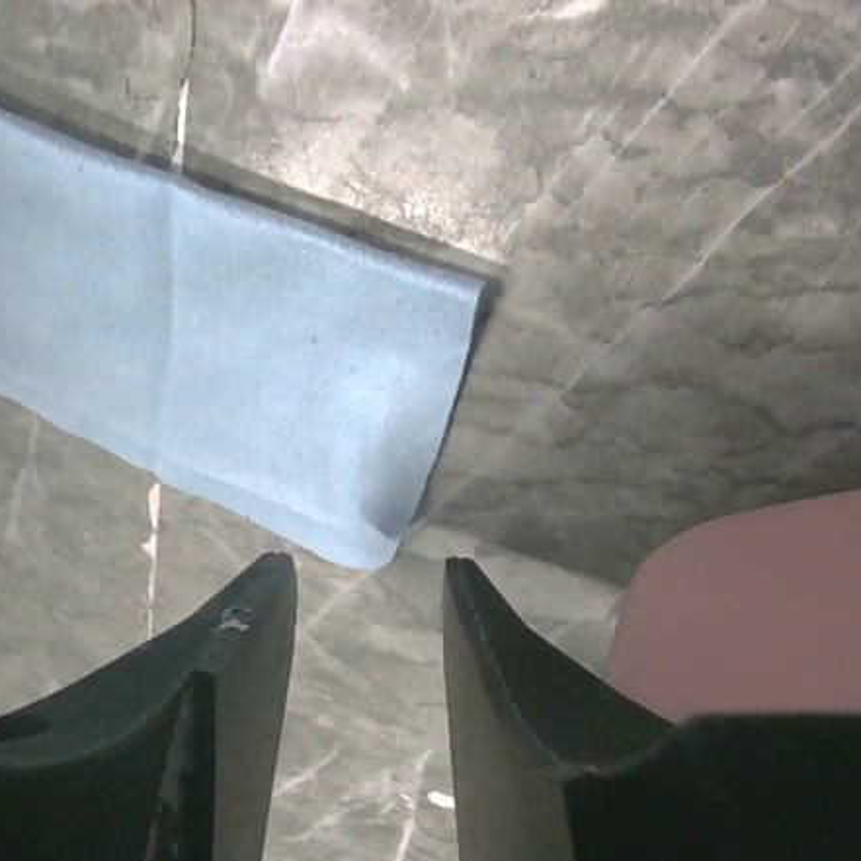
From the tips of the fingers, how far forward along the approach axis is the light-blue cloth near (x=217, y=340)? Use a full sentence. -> The along-axis distance from the fingertips to the light-blue cloth near (x=217, y=340) works out to 0.038 meters.
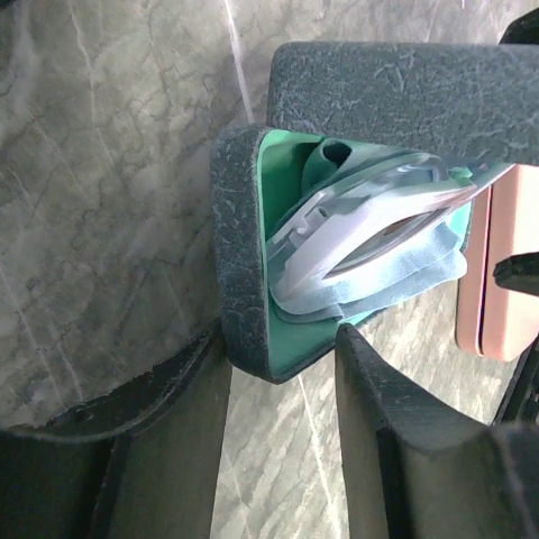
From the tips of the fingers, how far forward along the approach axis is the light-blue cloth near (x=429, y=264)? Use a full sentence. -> The along-axis distance from the fingertips to the light-blue cloth near (x=429, y=264) works out to 0.017 meters.
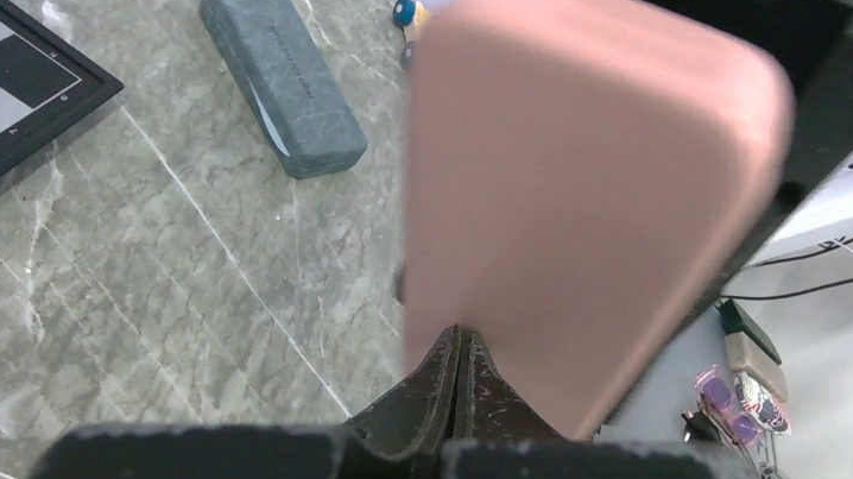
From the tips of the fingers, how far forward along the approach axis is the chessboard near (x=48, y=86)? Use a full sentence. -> The along-axis distance from the fingertips to the chessboard near (x=48, y=86) works out to 0.184 meters.
